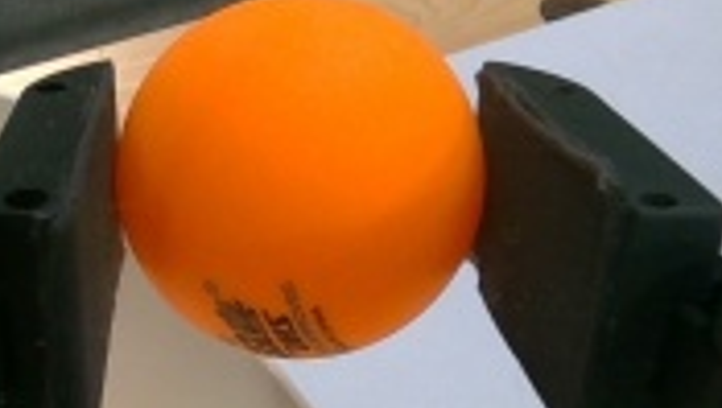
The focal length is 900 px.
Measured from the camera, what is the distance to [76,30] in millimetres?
1507

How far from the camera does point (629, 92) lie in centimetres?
45.8

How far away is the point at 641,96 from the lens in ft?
1.498

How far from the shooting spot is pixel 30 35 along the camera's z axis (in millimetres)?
1481

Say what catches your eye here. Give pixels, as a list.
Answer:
- smooth orange plastic ball [299,171]

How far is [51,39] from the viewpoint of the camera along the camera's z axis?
1.484m

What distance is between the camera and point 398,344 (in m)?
0.329

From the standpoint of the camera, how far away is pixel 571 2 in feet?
1.812

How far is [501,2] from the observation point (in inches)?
21.29
